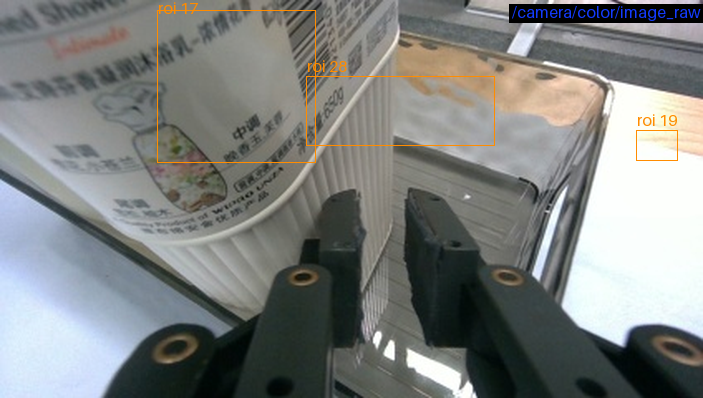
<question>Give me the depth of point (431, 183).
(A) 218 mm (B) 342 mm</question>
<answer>(A) 218 mm</answer>
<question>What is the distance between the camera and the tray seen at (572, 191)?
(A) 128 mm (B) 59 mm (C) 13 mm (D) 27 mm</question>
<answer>(A) 128 mm</answer>
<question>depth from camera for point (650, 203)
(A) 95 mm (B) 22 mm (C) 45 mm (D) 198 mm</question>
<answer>(D) 198 mm</answer>
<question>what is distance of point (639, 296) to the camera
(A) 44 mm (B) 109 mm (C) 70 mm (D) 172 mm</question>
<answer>(D) 172 mm</answer>
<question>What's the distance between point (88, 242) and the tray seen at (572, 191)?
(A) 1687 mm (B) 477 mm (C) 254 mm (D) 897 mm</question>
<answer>(C) 254 mm</answer>
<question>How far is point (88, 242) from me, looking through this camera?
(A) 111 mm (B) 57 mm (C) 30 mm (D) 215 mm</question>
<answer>(D) 215 mm</answer>
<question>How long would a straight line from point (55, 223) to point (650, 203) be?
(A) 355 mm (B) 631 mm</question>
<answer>(A) 355 mm</answer>
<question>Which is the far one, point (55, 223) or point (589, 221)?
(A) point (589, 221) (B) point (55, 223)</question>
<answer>(B) point (55, 223)</answer>
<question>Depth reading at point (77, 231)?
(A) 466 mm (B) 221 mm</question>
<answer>(B) 221 mm</answer>
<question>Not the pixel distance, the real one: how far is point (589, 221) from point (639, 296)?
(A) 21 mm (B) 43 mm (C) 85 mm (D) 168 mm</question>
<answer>(B) 43 mm</answer>
